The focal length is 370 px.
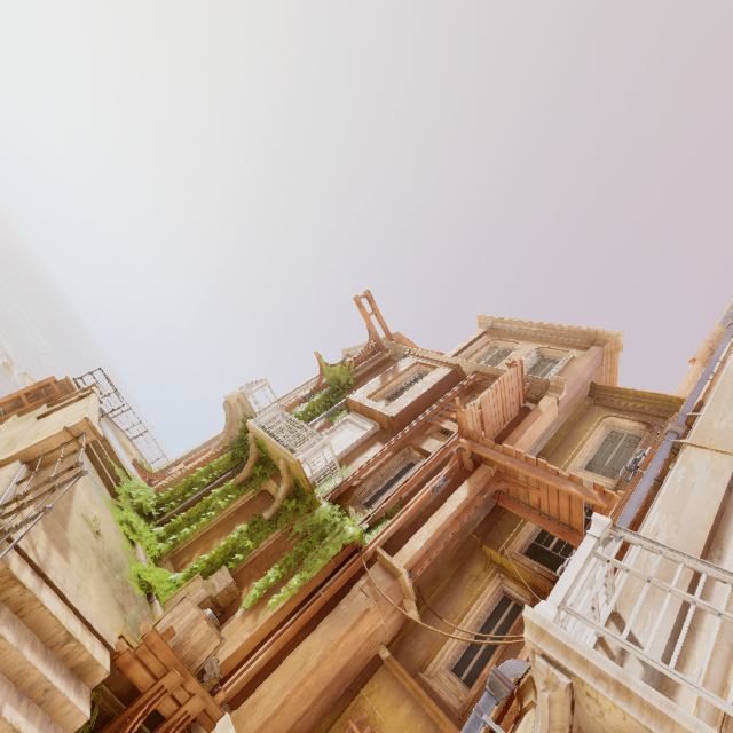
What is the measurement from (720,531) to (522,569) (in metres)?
6.20

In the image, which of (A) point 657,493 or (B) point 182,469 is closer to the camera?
(A) point 657,493

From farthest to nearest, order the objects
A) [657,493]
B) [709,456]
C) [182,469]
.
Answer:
[182,469]
[657,493]
[709,456]

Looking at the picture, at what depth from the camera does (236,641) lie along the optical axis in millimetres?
8062

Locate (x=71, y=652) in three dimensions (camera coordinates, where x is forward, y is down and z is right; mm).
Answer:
(4914, 3831, -3954)

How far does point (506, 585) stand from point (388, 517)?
3.54 m

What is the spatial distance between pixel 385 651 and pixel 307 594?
2.19m

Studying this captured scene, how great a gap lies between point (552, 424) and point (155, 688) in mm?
12720

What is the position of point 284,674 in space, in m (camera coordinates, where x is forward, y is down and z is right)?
(7.28, 6.11, -1.63)

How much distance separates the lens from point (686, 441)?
5340mm

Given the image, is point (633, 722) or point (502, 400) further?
point (502, 400)

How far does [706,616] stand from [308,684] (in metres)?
6.88

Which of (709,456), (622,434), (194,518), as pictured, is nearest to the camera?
(709,456)

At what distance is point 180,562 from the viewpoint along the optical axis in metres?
10.8

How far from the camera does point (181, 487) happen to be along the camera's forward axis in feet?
42.9

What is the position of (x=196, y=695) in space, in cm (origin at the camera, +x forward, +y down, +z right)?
(612, 550, -284)

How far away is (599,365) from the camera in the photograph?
14.5 meters

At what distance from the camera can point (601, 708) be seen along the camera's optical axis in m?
2.35

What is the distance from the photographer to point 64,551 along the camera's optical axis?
19.9 ft

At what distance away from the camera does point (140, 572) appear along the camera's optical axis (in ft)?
29.5

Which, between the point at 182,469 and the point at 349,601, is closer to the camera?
the point at 349,601

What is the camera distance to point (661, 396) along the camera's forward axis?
509 inches

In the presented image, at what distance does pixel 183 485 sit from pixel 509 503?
11000 millimetres
